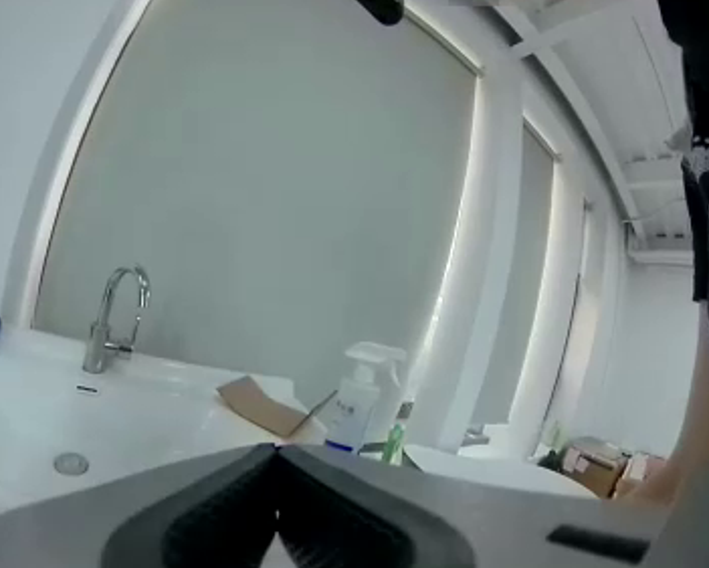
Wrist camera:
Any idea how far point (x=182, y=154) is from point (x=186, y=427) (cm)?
approx. 77.0 cm
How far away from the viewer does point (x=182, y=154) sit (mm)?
approx. 783 mm
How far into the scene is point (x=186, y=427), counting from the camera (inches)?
approx. 20.5 in
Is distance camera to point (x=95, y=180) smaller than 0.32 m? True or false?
false
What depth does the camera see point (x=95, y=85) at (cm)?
approx. 58.6 cm
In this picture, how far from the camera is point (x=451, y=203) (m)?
approx. 1.490 m
